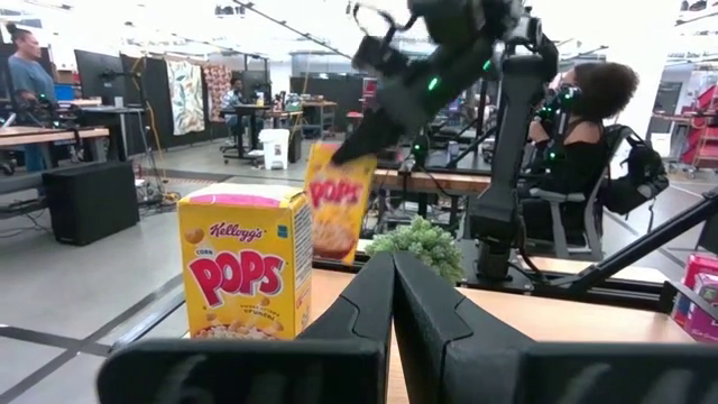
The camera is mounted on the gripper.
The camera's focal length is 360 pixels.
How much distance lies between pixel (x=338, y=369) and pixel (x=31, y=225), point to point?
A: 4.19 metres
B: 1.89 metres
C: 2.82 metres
A
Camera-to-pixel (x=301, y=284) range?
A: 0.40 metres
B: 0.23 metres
B
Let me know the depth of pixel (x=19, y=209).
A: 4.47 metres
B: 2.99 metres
B
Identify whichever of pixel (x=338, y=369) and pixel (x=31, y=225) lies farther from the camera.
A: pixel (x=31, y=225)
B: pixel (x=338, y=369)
A
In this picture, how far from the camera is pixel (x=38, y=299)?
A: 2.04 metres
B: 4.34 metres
A
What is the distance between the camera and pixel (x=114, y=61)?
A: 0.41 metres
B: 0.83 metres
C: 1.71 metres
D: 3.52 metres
D
